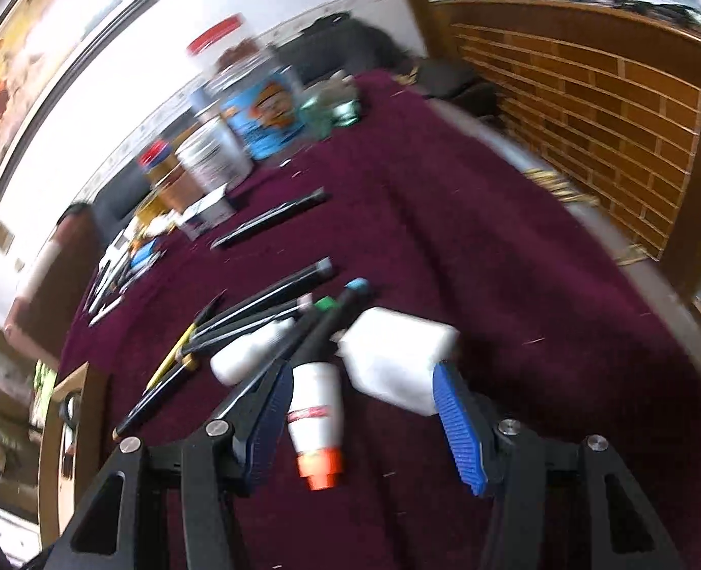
Tell me which of the orange cap at (320, 466) and the wooden brick-pattern cabinet at (594, 108) is more distant from the lens. Answer: the wooden brick-pattern cabinet
What depth would a depth sensor at the camera report for the white block at (395, 362), in mm? Answer: 138 mm
Give an estimate of the distance between the wooden brick-pattern cabinet at (594, 108) and pixel (508, 204). [mm] Answer: 685 mm
Which is farther away in this picture, pixel (598, 129) or pixel (305, 488)? Answer: pixel (598, 129)
Depth check: which is nearer the camera, pixel (508, 204) or pixel (547, 314)? Answer: pixel (547, 314)
How distant is the white block at (395, 362) from the orange cap at (320, 466), in mm? Answer: 68 mm
How far is pixel (134, 155) from where the picture was taken, in mm? Answer: 1370 mm
